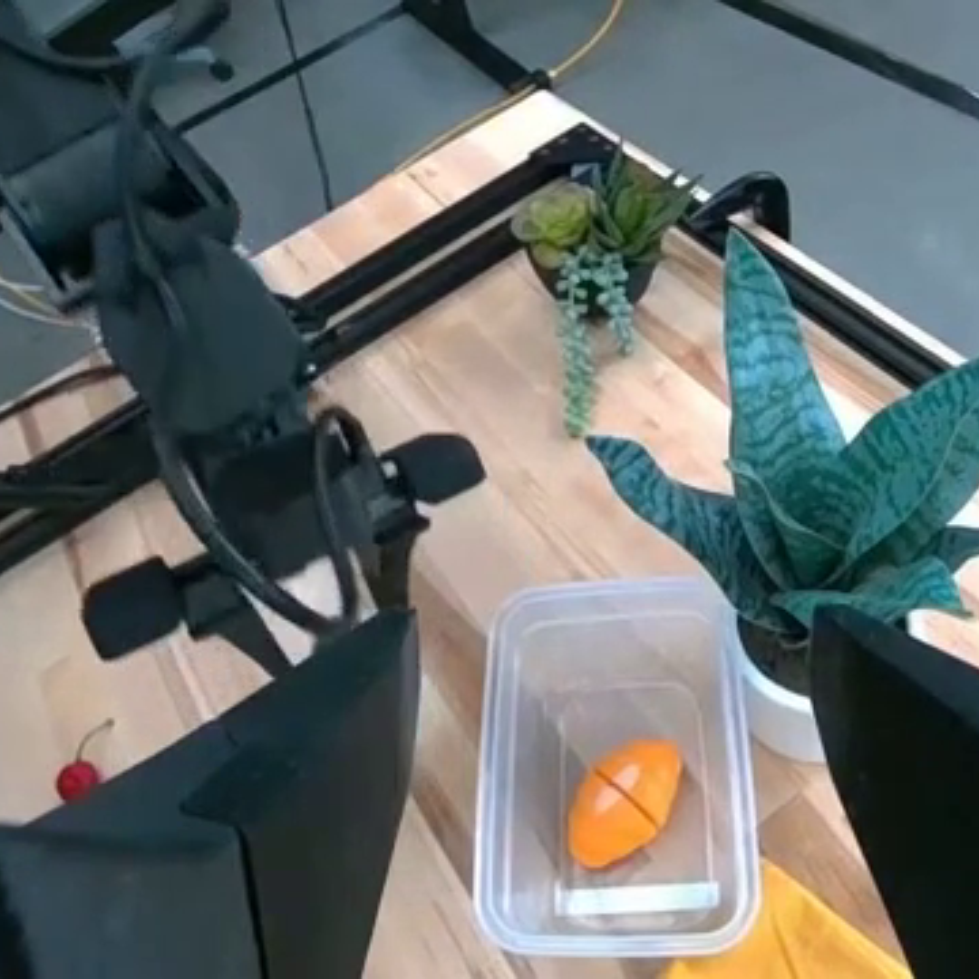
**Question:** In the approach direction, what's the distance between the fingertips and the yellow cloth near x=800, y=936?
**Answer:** About 21.3 centimeters

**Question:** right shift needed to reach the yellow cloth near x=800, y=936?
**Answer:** Yes

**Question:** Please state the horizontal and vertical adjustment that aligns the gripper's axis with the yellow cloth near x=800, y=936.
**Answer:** 10.9 centimeters to the right, 28.1 centimeters down

